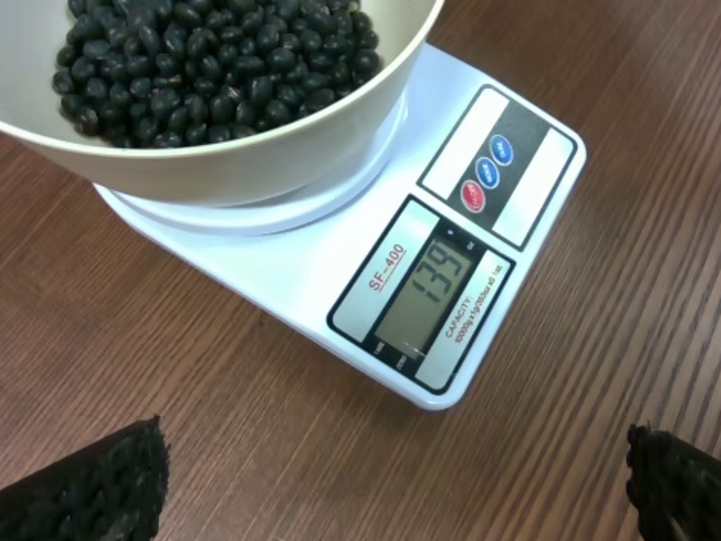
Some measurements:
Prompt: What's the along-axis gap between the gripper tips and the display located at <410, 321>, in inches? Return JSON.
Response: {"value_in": 4.1}

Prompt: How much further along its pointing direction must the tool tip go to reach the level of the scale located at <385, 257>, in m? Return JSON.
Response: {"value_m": 0.120}

